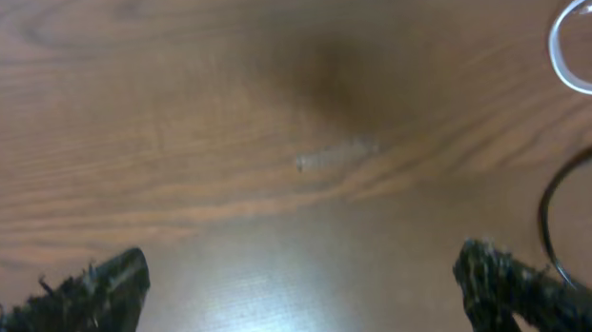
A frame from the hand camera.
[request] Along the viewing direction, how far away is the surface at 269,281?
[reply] 287 mm
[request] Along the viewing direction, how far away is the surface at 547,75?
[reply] 300 mm
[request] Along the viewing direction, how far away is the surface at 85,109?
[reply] 313 mm
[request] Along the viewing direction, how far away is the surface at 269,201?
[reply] 296 mm
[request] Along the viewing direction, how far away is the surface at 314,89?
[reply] 307 mm
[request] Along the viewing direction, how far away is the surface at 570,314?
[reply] 61 mm
